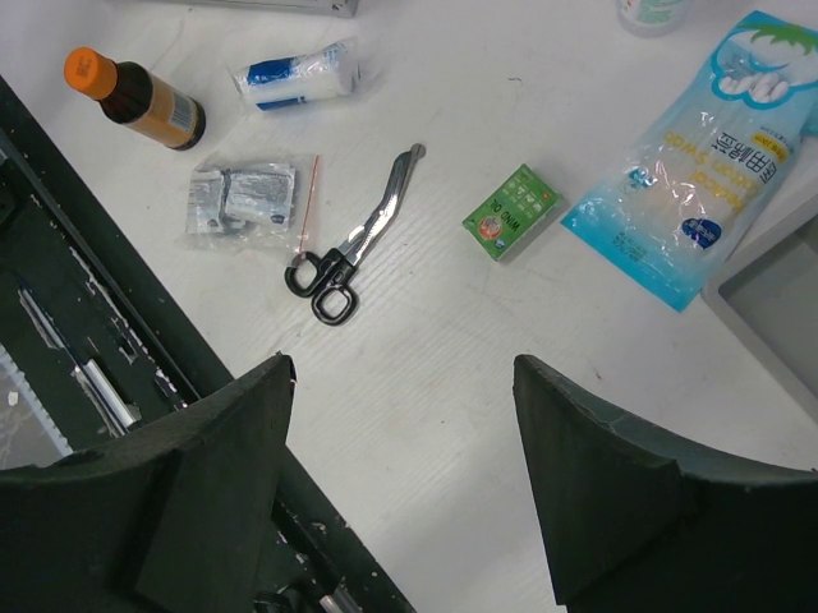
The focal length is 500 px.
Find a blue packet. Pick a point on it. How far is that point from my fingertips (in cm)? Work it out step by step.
Where the fingertips would meet: at (402, 364), depth ~ 14.9 cm
Blue packet: at (671, 211), depth ~ 30.7 cm
Ahead = object depth - fingertip depth = 30.7 - 14.9 = 15.8 cm
Right of the fingertips ~ 16.5 cm
Down from the fingertips ~ -7.7 cm
Distance = sqrt(ahead**2 + right**2 + down**2) = sqrt(15.8**2 + 16.5**2 + (-7.7)**2) = 24.1 cm
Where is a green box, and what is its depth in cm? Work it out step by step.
Pixel: (524, 198)
Edge pixels: (479, 242), (542, 182)
Apparent size = sqrt((542 - 479)**2 + (242 - 182)**2) = 87 px
Physical size ~ 5.5 cm
Distance from the camera = focal length * physical size / apparent size = 500 * 5.5 / 87 = 31.6 cm
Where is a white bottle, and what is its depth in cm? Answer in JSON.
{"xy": [646, 18], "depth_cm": 30.5}
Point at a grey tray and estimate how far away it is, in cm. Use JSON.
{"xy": [762, 294], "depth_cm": 29.9}
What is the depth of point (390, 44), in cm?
36.9
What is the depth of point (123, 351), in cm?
42.1
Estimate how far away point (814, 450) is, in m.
0.29
